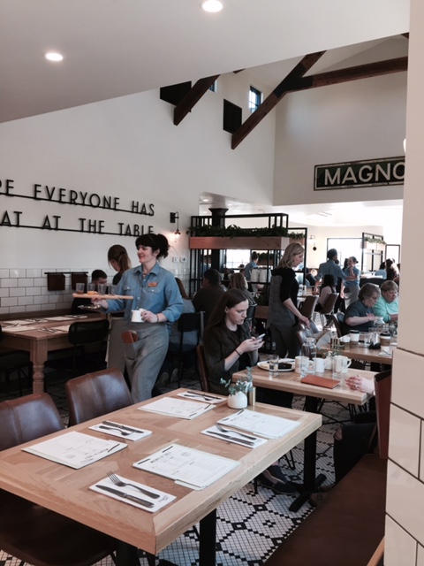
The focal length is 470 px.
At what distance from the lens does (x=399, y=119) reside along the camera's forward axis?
33.0ft

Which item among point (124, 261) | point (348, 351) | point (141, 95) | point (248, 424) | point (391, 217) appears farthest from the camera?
point (391, 217)

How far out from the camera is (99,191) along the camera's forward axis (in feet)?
23.5

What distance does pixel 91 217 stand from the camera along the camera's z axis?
701 centimetres

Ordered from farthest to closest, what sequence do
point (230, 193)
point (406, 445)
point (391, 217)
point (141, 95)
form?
1. point (391, 217)
2. point (230, 193)
3. point (141, 95)
4. point (406, 445)

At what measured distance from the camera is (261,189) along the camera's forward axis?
11070 mm

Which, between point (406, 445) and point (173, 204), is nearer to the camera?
point (406, 445)

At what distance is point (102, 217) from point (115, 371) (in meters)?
4.79

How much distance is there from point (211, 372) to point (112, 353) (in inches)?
54.0

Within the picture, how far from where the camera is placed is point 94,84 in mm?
4043

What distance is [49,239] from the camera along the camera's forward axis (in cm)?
641

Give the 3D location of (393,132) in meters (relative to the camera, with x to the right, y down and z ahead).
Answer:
(3.87, -3.21, 10.06)

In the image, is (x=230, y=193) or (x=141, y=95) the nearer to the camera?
(x=141, y=95)

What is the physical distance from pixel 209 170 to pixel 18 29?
261 inches

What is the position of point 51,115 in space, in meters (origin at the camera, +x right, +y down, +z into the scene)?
(-2.15, -2.25, 6.34)

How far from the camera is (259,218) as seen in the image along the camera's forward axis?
679 inches

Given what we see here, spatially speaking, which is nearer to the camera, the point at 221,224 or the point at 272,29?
the point at 272,29

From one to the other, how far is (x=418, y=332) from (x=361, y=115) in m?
10.7

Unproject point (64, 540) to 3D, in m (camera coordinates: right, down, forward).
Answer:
(-0.57, 1.00, 1.84)

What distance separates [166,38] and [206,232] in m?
5.91

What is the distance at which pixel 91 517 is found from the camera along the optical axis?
146 cm

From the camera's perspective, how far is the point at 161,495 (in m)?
1.57

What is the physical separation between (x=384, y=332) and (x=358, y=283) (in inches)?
280
